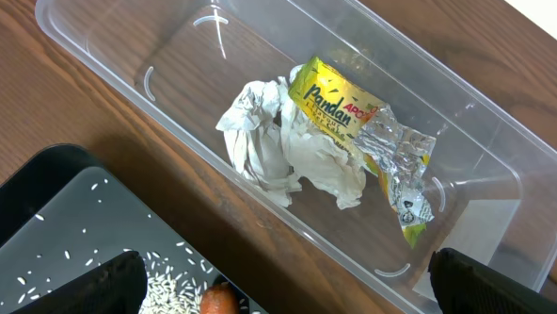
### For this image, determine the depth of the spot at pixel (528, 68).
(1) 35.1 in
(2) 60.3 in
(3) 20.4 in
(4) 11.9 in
(4) 11.9 in

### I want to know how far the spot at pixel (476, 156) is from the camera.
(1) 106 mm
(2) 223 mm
(2) 223 mm

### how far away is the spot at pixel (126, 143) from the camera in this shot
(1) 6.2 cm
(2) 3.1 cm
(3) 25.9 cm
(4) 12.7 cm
(3) 25.9 cm

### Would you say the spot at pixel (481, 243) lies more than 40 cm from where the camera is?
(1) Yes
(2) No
(2) No

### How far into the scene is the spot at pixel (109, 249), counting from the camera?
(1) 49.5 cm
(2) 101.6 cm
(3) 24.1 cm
(3) 24.1 cm

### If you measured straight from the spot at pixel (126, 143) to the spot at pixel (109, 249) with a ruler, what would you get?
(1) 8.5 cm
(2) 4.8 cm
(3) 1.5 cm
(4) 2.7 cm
(1) 8.5 cm

